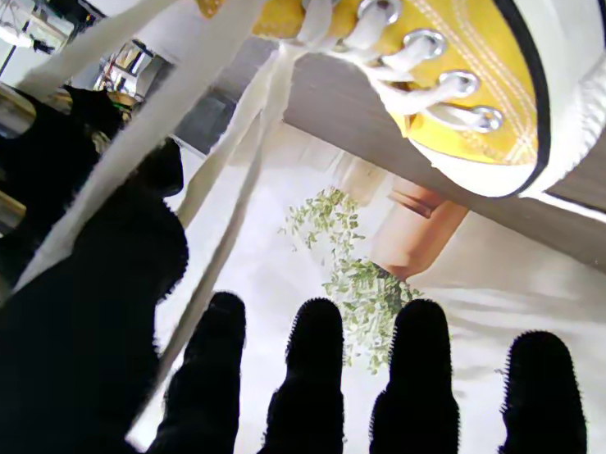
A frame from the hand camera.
Query: What's the z-distance of point (x=386, y=225) from the camera? Answer in a sentence.
Result: Its depth is about 52.4 centimetres.
Query: Point (x=385, y=184) and point (x=500, y=53): distance? Tell me briefly.
Result: roughly 44.2 centimetres
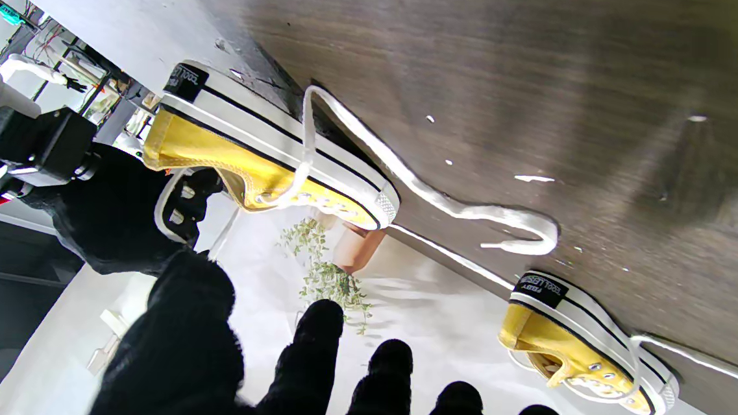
Query: What's the z-distance of point (x=541, y=251) from the camera? Answer in a sentence.
Result: Its depth is about 22.3 centimetres.
Query: Point (x=461, y=348) and point (x=30, y=173): distance? Tell me briefly.
Result: roughly 51.3 centimetres
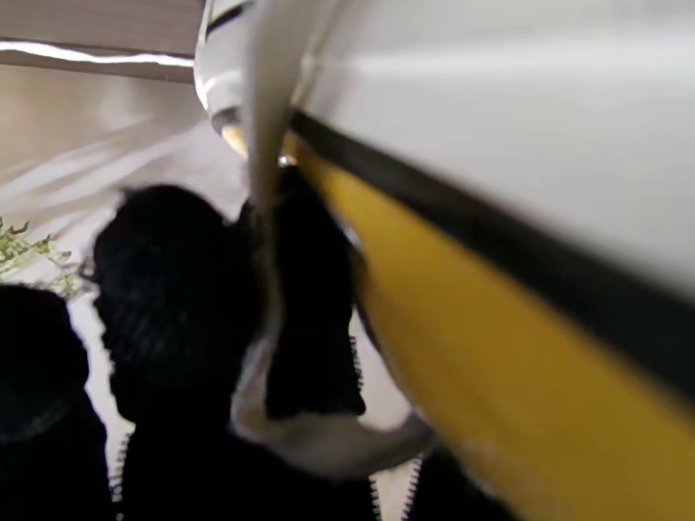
Query: What's the z-distance of point (x=82, y=157) from the camera? Answer in a sentence.
Result: Its depth is about 38.4 centimetres.
Query: Point (x=75, y=180) and point (x=43, y=174): distance? Tell me briefly.
Result: roughly 2.5 centimetres
